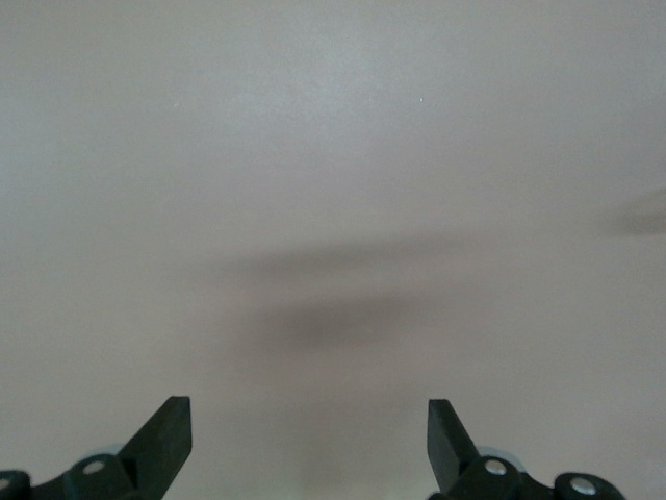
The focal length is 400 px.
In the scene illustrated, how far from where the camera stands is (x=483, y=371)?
531mm

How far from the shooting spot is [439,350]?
0.523m

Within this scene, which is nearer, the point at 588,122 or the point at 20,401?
the point at 588,122

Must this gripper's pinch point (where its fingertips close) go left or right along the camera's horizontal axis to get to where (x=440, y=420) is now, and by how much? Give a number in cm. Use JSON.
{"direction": "right", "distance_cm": 4.5}

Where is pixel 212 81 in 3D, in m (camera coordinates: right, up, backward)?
(-0.136, 0.190, -0.440)

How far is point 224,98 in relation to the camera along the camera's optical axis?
44.5 centimetres

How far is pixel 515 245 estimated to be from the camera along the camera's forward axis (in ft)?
1.604

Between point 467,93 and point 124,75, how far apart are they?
0.378 meters

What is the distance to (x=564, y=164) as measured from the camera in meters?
0.465

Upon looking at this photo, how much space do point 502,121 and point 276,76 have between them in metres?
0.257

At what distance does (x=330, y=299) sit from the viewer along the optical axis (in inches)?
19.88

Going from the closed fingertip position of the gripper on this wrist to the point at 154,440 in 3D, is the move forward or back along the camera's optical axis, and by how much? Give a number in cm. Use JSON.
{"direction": "back", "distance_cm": 4.4}

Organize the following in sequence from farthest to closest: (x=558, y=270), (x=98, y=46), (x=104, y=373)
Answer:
(x=104, y=373)
(x=558, y=270)
(x=98, y=46)

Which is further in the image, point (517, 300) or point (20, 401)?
point (20, 401)

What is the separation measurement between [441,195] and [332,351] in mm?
239

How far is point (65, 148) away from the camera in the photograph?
17.98 inches

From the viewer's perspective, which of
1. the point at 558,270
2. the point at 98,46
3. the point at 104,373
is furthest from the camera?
the point at 104,373

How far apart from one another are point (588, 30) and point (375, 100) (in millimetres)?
239

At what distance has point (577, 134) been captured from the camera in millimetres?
457

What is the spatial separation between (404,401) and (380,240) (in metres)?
0.226

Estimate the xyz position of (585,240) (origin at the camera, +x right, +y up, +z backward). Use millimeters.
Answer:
(304, 18, -488)

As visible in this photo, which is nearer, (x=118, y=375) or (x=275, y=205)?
(x=275, y=205)

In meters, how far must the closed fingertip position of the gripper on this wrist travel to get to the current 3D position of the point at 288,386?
0.392

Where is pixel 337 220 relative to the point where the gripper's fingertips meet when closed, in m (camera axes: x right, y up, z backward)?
(0.012, 0.103, -0.315)

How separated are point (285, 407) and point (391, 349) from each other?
0.165m

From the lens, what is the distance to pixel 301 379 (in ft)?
1.750

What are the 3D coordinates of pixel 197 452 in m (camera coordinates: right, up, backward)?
(-0.195, -0.277, -0.560)
